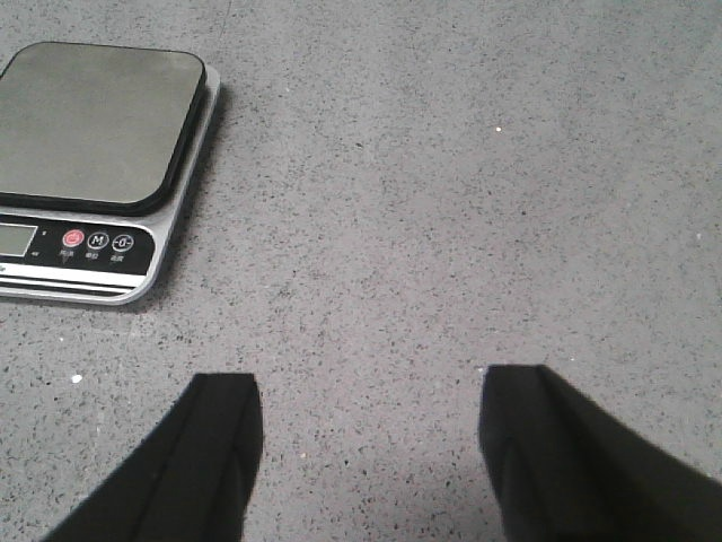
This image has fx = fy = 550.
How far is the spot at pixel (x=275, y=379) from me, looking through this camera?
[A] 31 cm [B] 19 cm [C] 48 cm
[A] 31 cm
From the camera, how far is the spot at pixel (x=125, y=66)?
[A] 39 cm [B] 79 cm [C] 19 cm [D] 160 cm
[A] 39 cm
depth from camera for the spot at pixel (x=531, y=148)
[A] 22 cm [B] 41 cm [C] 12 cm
[B] 41 cm
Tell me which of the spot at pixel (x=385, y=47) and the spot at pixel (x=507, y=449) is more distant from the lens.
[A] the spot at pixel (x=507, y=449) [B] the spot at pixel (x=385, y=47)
[B] the spot at pixel (x=385, y=47)
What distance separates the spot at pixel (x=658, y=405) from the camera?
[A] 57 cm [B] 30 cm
[B] 30 cm
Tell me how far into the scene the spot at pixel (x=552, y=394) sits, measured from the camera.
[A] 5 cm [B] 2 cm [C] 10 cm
[C] 10 cm
